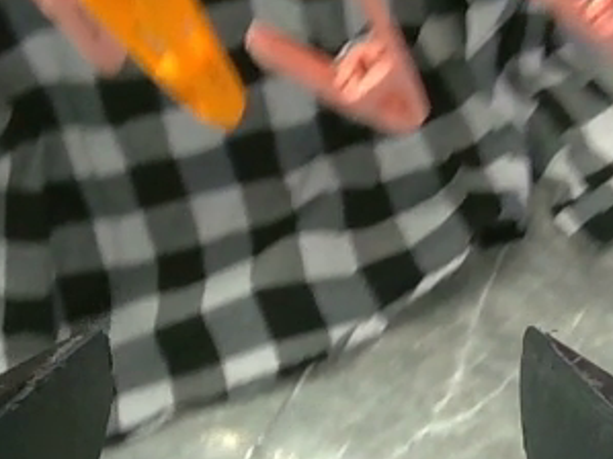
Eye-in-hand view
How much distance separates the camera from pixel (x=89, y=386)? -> Approximately 5.4 inches.
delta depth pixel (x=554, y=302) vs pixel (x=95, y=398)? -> Approximately 15.3 inches.
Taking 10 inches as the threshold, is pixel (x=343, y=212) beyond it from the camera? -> Yes.
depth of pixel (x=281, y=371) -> Approximately 21.7 inches.
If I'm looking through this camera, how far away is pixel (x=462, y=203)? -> Approximately 21.6 inches.
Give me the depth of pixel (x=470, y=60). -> Approximately 22.6 inches.
